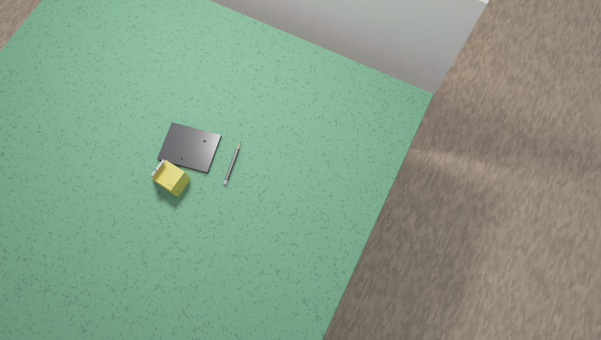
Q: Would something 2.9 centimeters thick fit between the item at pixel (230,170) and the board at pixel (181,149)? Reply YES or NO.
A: YES
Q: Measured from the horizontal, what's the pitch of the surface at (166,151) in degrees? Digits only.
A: 0
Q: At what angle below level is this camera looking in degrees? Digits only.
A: 72
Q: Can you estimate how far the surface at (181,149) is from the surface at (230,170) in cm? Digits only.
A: 14.6
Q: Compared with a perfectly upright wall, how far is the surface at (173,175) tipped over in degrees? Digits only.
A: 90
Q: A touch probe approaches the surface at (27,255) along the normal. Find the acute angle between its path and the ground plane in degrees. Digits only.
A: 90
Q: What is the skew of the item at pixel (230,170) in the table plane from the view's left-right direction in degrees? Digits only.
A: 73
